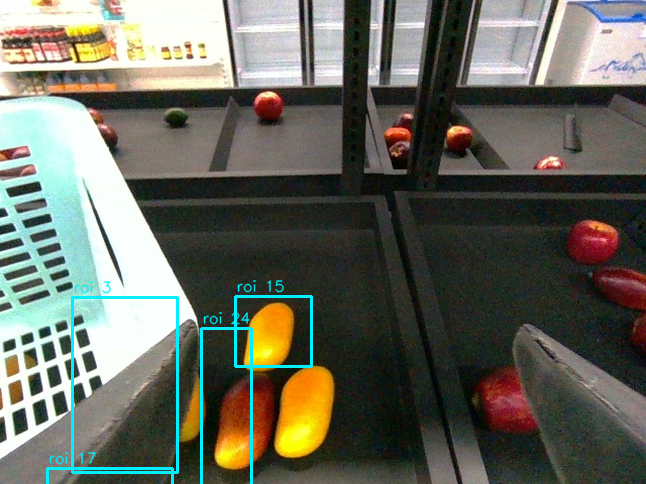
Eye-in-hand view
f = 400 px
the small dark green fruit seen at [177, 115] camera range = 134.8 cm.
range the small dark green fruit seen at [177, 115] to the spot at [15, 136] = 113.9 cm.
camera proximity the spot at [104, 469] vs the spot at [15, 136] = The spot at [104, 469].
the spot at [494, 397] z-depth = 47.9 cm.
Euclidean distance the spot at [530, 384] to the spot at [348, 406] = 47.8 cm.
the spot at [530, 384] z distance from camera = 9.3 cm.
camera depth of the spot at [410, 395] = 49.6 cm.
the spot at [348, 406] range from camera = 53.4 cm.
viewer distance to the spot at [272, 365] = 56.9 cm.
